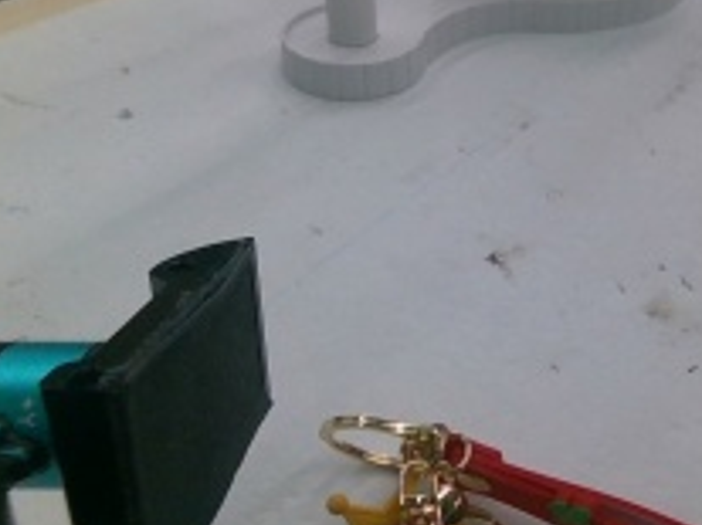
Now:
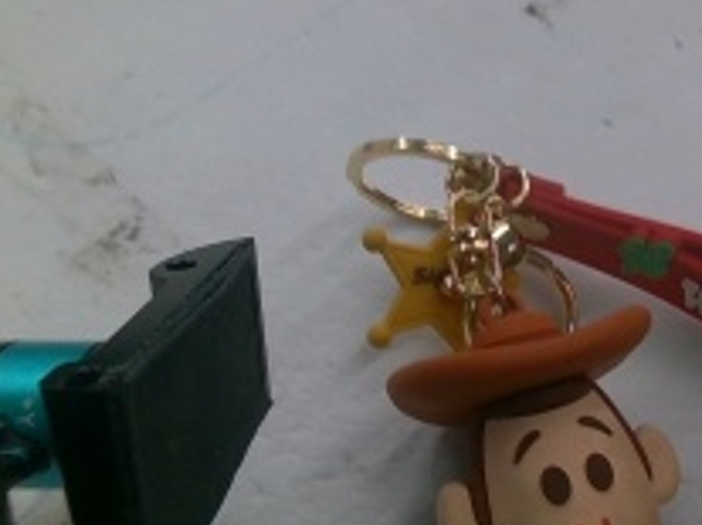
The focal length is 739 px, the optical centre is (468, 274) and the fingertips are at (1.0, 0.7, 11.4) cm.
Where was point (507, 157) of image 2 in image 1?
[452, 424]
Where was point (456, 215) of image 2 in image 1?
[406, 481]
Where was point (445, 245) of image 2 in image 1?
[397, 509]
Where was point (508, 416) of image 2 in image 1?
out of view
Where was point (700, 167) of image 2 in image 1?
[634, 409]
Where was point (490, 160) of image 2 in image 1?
[436, 432]
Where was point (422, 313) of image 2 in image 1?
out of view
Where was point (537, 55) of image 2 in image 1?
[496, 302]
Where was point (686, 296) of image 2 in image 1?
out of view
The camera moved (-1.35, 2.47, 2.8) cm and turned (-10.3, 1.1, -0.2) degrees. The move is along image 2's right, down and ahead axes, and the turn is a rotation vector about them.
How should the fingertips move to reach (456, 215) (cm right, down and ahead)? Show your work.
In image 1: (406, 481)
Lens distortion: small
Corrected for the turn = (406, 481) rotated by (10.3, -1.1, 0.2) degrees = (393, 343)
Parallax in y = 343 − 215 = 128 px
Pixels from centre = 343 − 274 = 69 px
Depth = (focal length × move down − pixels from centre × move ahead) ÷ parallax = (739 × 2.47 − 69 × 2.8) ÷ 128 = (1825.33 − 193.2) ÷ 128 = 1632.13 ÷ 128 = 12.8 cm
Right of the camera = (x − centre x) × depth ÷ focal length = (456 − 468) × 12.8 ÷ 739 = -0.2 cm
Down from the camera = (y − centre y) × depth ÷ focal length = (215 − 274) × 12.8 ÷ 739 = -1.0 cm
From the fingertips = (right, down, depth) − fingertips = (-0.2, -1.0, 12.8) − (1.0, 0.7, 11.4) = (-1.2, -1.7, 1.4) cm
Between the fingers? no
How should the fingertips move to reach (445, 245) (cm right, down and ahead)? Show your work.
In image 1: (397, 509)
Lens distortion: small
Corrected for the turn = (397, 509) rotated by (10.3, -1.1, 0.2) degrees = (385, 369)
Parallax in y = 369 − 245 = 124 px
Pixels from centre = 369 − 274 = 95 px
Depth = (focal length × move down − pixels from centre × move ahead) ÷ parallax = (739 × 2.47 − 95 × 2.8) ÷ 124 = (1825.33 − 266) ÷ 124 = 1559.33 ÷ 124 = 12.6 cm
Right of the camera = (x − centre x) × depth ÷ focal length = (445 − 468) × 12.6 ÷ 739 = -0.4 cm
Down from the camera = (y − centre y) × depth ÷ focal length = (245 − 274) × 12.6 ÷ 739 = -0.5 cm
From the fingertips = (right, down, depth) − fingertips = (-0.4, -0.5, 12.6) − (1.0, 0.7, 11.4) = (-1.4, -1.2, 1.2) cm
Between the fingers? no
